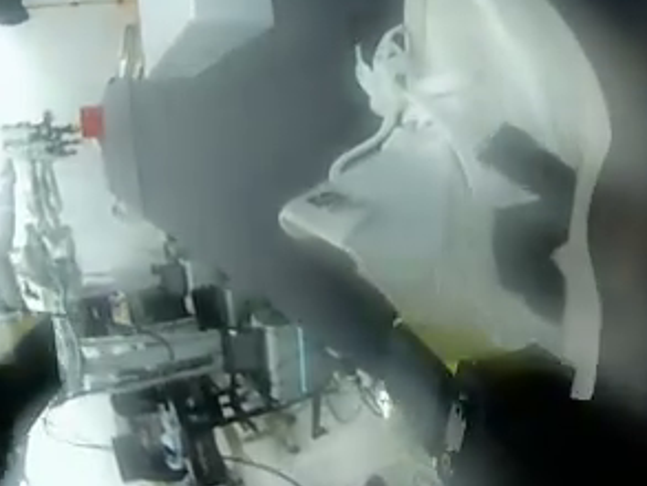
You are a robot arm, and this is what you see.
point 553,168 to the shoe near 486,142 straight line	4 cm.
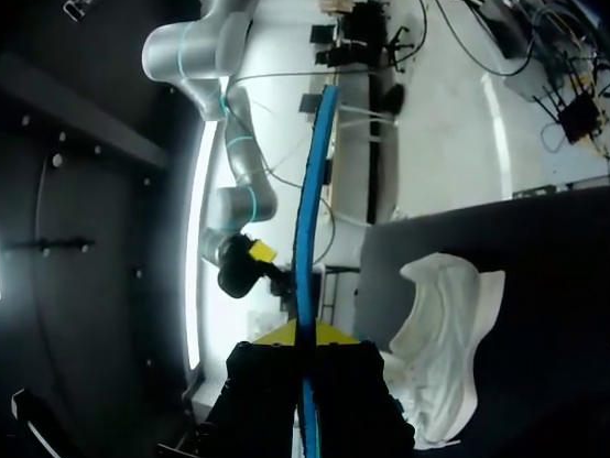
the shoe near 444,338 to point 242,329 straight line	345 cm.
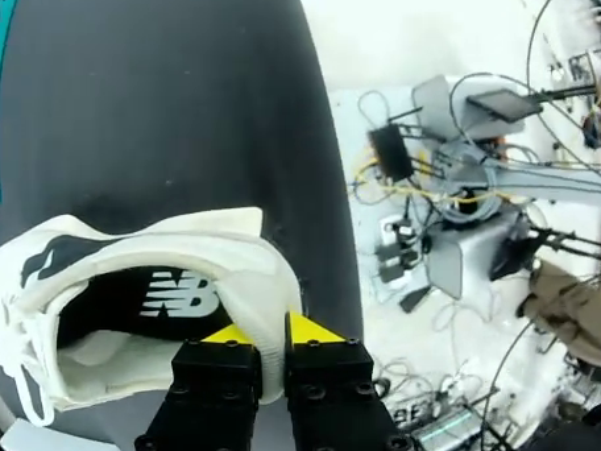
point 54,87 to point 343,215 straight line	34 cm.
